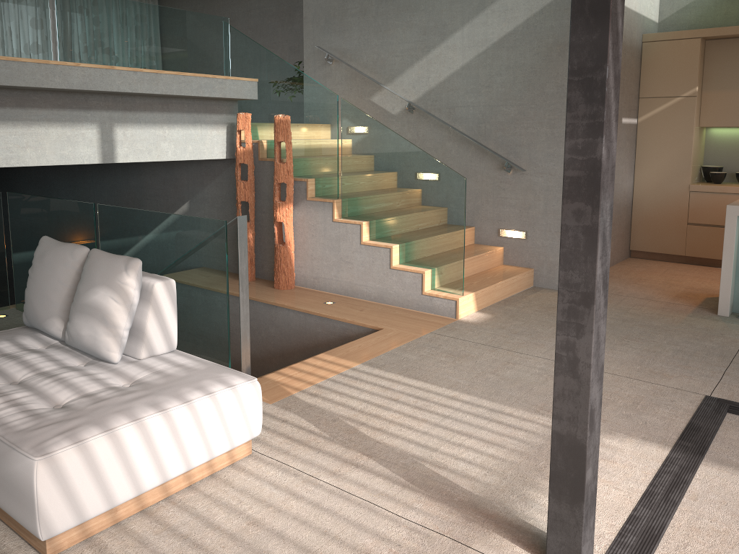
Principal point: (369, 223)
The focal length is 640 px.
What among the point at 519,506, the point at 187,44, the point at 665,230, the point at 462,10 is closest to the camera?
the point at 519,506

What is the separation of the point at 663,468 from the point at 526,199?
3542 mm

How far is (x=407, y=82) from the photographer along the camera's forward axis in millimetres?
6770

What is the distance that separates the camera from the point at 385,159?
5.41 m

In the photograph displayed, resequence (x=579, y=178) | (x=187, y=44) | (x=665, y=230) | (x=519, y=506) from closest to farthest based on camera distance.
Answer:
(x=579, y=178)
(x=519, y=506)
(x=187, y=44)
(x=665, y=230)

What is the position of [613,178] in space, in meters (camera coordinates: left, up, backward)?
(-0.77, 0.14, -2.01)

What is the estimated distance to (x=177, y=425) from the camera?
2.51 metres

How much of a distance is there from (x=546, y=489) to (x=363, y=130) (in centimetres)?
355

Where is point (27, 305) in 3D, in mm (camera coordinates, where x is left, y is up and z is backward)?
(1844, -442, -3433)

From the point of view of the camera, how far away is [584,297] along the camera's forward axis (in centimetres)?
200

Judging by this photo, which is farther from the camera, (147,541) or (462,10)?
(462,10)

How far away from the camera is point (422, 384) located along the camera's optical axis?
147 inches

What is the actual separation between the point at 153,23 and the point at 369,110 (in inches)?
99.8

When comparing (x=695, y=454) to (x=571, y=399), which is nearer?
(x=571, y=399)

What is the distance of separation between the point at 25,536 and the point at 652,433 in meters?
2.76

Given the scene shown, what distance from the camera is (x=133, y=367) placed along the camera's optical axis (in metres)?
2.92

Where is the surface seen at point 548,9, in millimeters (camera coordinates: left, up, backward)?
(-1618, 1930, -5754)

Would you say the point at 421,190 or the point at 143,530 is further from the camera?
the point at 421,190

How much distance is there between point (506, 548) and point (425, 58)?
205 inches

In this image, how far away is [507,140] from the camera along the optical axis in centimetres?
614

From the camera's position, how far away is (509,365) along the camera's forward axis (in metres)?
4.05

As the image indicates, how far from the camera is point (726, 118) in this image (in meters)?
6.97

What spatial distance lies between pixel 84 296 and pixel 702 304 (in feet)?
16.1
